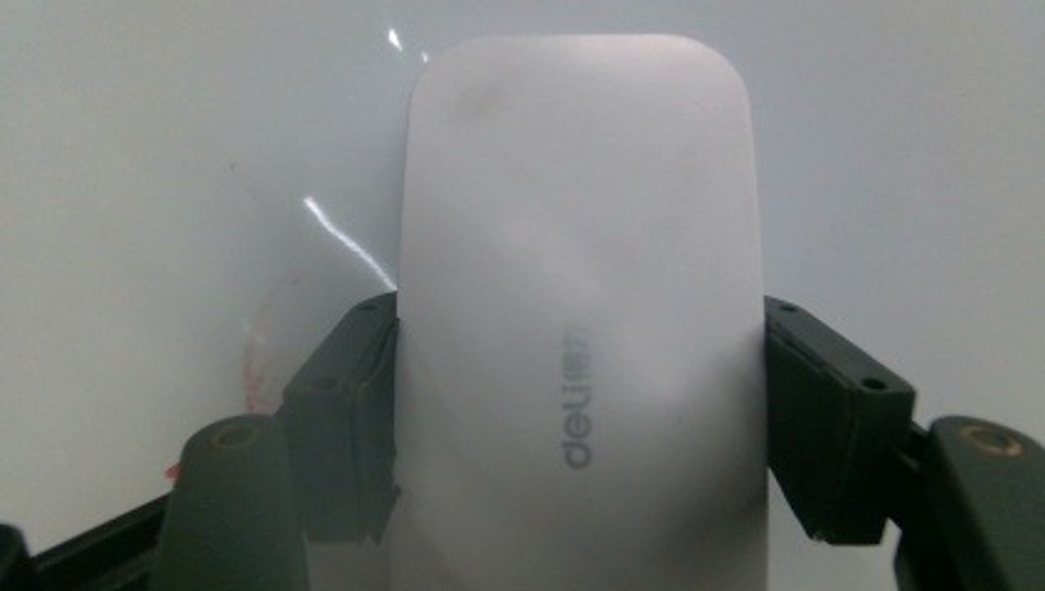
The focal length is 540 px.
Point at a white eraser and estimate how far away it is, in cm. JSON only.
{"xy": [582, 382], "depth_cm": 8.3}
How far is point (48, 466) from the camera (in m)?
0.115
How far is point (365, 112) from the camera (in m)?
0.123
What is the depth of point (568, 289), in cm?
8.6
